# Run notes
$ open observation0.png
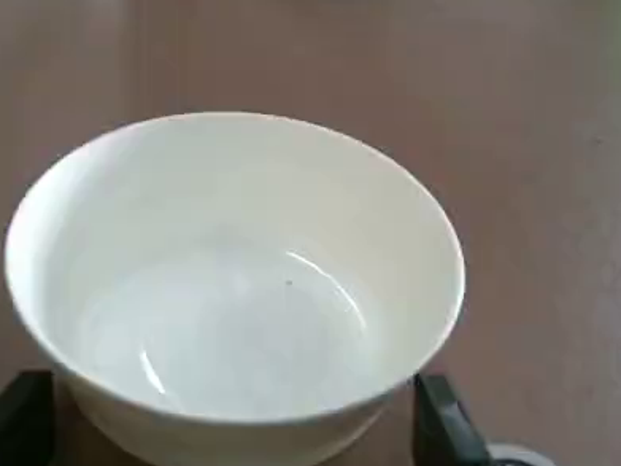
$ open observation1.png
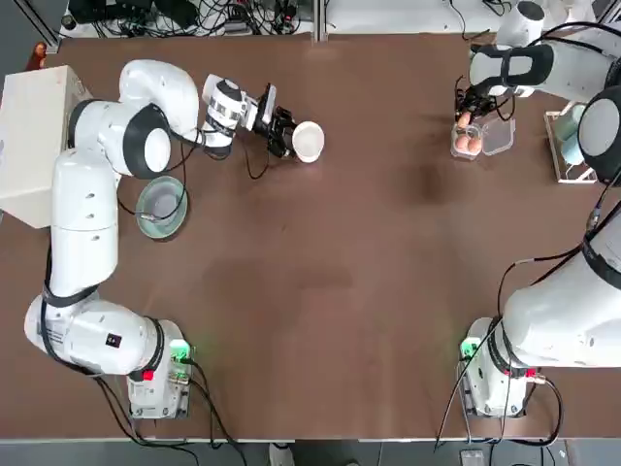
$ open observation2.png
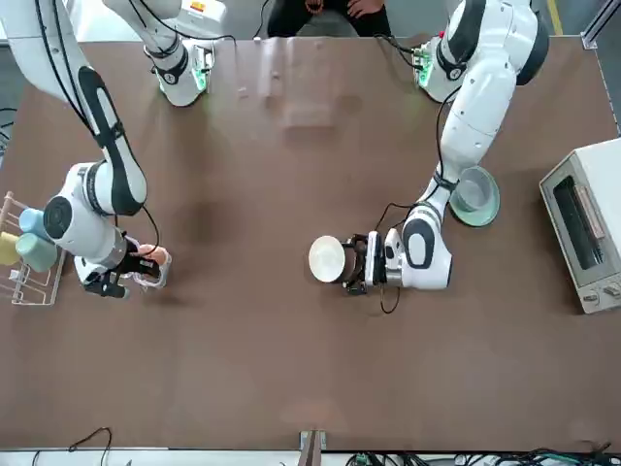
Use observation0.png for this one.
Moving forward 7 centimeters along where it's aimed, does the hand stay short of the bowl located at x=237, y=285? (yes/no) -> No.
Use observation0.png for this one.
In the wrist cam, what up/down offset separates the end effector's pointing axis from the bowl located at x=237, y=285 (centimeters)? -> up 1.2
